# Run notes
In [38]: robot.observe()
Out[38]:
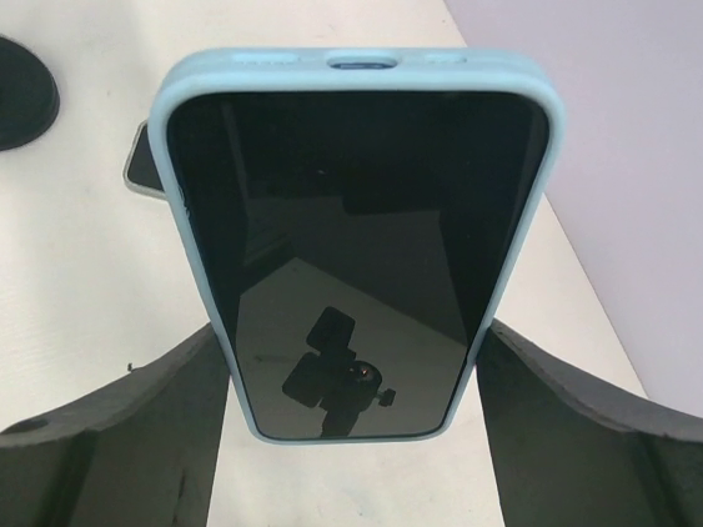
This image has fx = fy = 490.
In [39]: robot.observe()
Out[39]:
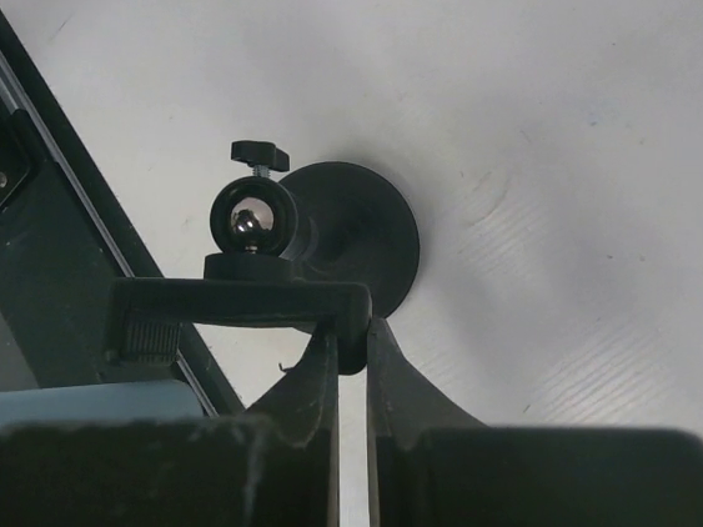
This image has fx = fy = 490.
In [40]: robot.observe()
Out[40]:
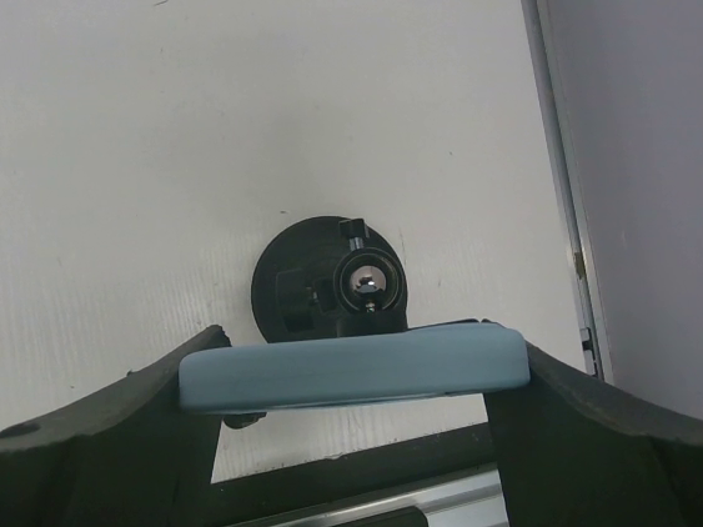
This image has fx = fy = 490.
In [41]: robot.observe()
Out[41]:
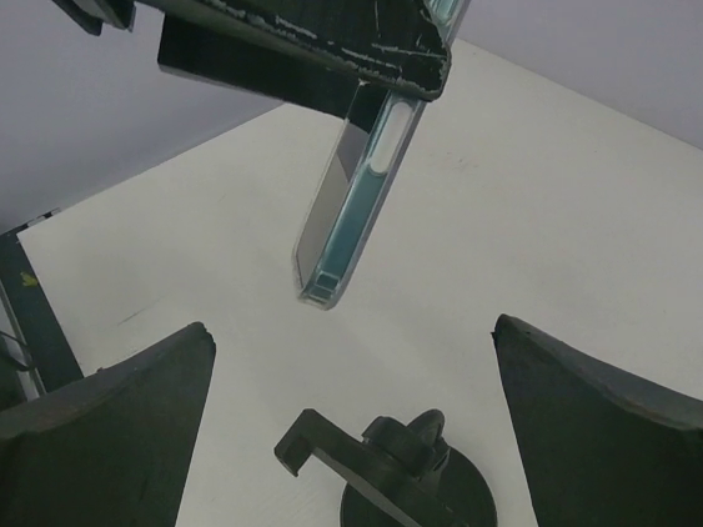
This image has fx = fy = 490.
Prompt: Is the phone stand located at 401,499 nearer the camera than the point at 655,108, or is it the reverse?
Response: The phone stand located at 401,499

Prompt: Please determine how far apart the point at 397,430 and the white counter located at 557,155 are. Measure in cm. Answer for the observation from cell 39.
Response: 26.0 cm

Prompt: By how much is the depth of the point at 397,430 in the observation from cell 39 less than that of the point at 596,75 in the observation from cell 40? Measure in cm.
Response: 32.5 cm

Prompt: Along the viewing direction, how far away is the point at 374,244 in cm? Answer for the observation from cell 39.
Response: 30.3 cm

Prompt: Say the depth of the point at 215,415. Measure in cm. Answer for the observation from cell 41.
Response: 41.1 cm

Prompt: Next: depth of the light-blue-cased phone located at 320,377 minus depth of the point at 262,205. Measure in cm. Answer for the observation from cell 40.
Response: -24.7 cm

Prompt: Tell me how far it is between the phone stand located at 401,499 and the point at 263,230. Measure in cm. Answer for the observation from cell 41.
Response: 41.5 cm

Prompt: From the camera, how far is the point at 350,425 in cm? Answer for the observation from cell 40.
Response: 35.0 cm

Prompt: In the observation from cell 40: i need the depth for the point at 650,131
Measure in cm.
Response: 35.4 cm

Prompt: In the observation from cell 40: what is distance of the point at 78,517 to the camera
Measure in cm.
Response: 6.6 cm

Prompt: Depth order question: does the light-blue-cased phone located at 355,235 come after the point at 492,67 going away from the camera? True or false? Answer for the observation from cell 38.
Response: True

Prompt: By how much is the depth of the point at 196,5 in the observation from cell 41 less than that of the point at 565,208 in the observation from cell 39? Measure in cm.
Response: 18.4 cm

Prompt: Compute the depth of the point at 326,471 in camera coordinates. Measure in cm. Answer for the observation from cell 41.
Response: 37.4 cm

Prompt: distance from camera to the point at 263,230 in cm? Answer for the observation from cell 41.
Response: 54.9 cm

